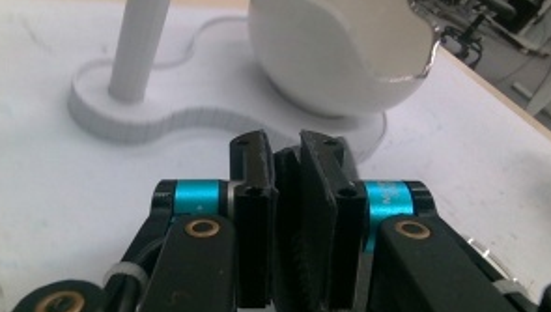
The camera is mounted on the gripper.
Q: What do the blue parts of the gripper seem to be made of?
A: Shiny metal
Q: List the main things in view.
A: black gripper, white bowl, white post on a wavy base, white table
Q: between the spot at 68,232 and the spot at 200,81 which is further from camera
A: The spot at 200,81
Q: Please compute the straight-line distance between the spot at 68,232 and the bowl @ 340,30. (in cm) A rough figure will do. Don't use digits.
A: Seventeen centimetres
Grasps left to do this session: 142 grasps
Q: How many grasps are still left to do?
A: 142 grasps
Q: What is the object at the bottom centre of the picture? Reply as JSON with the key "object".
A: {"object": "robot gripper"}
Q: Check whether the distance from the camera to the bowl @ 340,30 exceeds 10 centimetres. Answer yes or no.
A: Yes
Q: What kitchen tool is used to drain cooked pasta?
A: A colander
